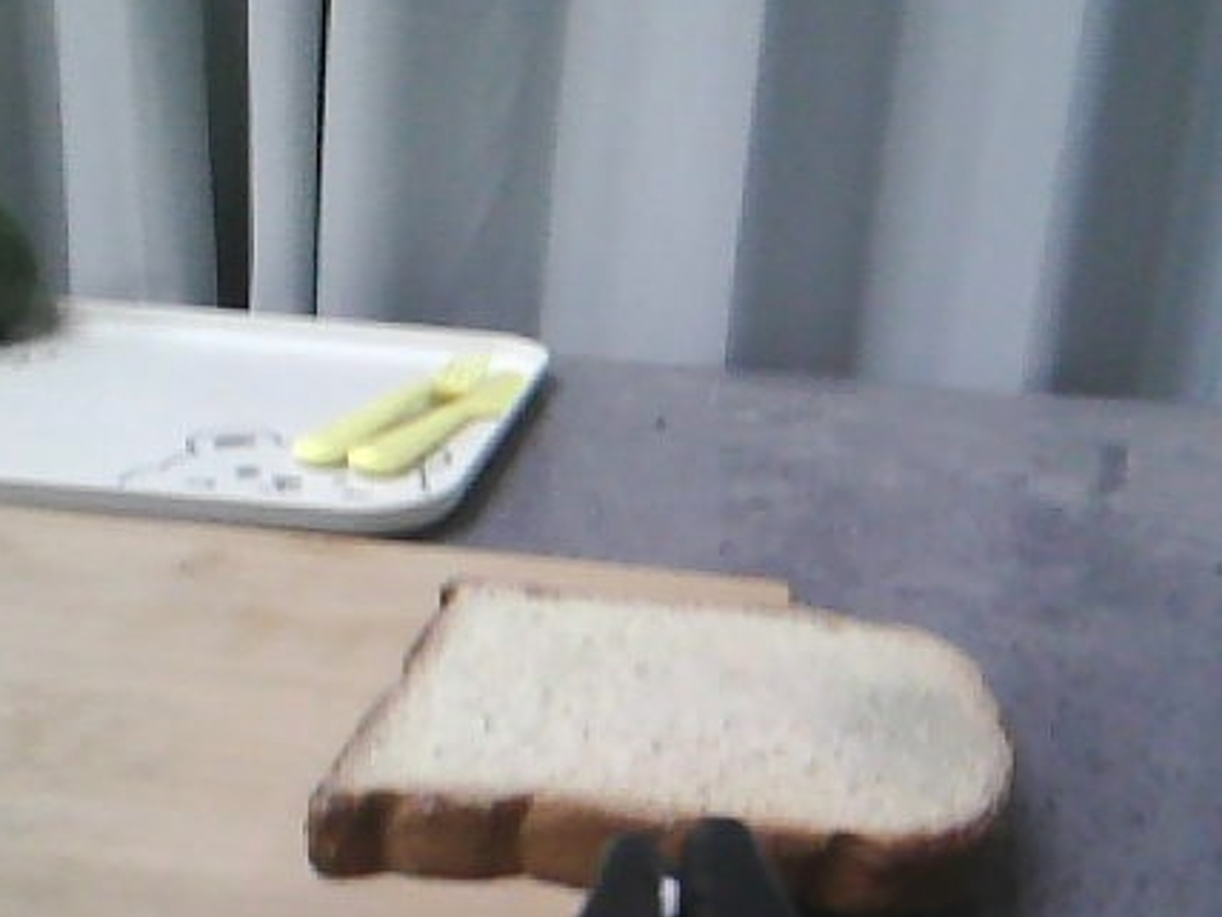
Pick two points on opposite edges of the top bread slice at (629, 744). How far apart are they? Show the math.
Real span ~ 13.5 cm
Endpoints: (362, 725), (1008, 773)
Apparent span = sqrt((1008 - 362)**2 + (773 - 725)**2) = 648 px
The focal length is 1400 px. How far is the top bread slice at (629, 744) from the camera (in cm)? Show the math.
Depth = focal length * real span / apparent span = 1400 * 13.5 / 648 = 29.2 cm
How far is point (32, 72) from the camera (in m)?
0.791
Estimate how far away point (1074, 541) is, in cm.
52.4
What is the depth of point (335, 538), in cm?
43.7
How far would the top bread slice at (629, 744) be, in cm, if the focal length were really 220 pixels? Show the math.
Depth = focal length * real span / apparent span = 220 * 13.5 / 648 = 4.6 cm
